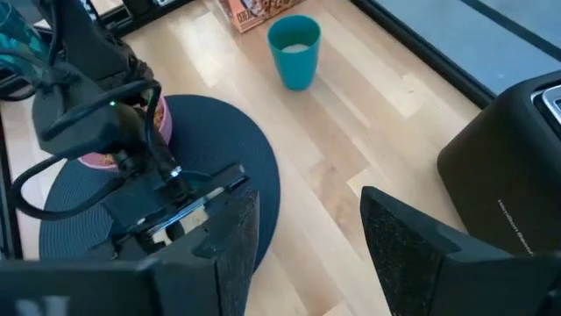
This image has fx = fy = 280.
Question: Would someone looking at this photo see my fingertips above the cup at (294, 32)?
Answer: No.

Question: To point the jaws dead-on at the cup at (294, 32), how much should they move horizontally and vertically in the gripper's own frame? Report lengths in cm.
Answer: Right 1.2 centimeters, up 8.5 centimeters.

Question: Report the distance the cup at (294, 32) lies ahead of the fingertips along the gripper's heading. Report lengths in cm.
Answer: About 39.9 centimeters.

